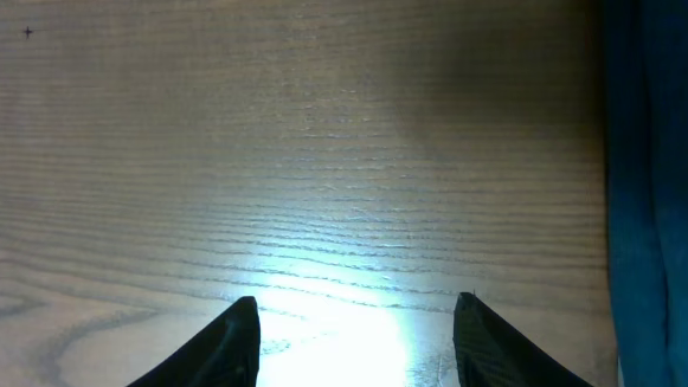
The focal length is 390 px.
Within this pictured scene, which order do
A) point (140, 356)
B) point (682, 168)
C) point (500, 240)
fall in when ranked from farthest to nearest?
point (140, 356)
point (500, 240)
point (682, 168)

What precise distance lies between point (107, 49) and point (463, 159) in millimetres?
204

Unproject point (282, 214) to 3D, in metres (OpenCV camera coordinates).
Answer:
(-0.033, 0.011, 0.210)

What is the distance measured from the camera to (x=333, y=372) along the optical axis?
8.51 inches

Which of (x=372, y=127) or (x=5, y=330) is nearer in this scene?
(x=372, y=127)

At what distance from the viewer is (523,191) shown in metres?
0.187

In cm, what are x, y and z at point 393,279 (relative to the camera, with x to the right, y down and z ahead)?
(2.6, 4.6, 20.4)

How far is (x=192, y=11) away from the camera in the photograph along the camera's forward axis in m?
0.204

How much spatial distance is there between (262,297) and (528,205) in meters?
0.150

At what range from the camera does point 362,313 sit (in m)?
0.209

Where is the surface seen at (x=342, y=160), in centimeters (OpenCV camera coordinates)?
(0.0, -1.7, 20.0)

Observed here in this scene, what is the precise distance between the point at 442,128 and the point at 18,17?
248 mm

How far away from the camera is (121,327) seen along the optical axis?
0.774 ft

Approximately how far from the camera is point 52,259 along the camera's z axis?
0.782 feet

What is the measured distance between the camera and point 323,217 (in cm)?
20.6

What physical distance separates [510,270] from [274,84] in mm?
155

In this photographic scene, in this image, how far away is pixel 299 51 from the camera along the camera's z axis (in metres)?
0.197

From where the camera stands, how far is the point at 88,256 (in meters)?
0.234

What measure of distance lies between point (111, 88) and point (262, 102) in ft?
0.293

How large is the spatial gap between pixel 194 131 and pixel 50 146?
0.093 meters

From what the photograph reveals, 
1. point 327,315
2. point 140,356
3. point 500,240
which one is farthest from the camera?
point 140,356

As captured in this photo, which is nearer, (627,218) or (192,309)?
(627,218)

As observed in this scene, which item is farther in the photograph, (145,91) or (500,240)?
(145,91)
